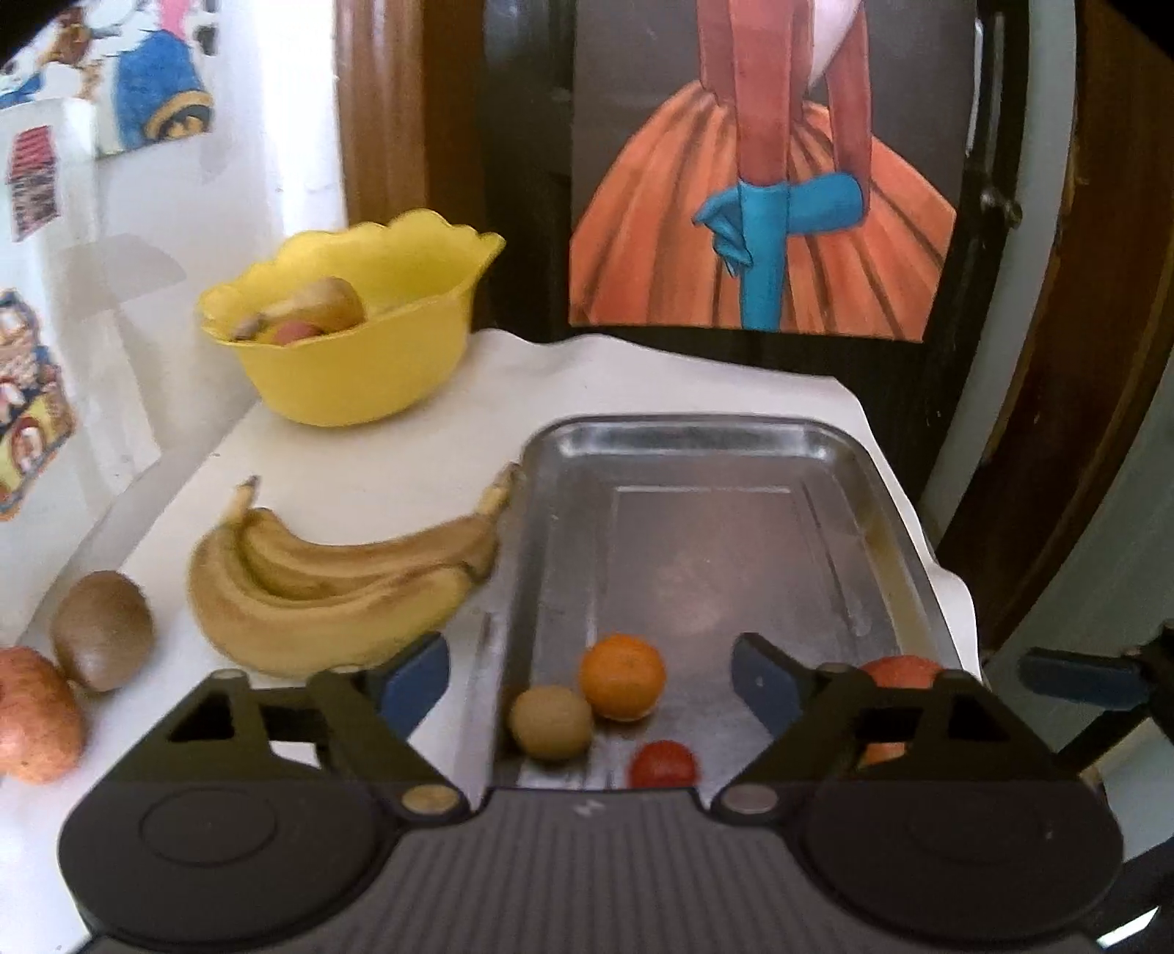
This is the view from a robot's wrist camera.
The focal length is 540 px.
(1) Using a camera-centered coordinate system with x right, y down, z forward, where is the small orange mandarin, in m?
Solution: (0.011, 0.059, 0.190)
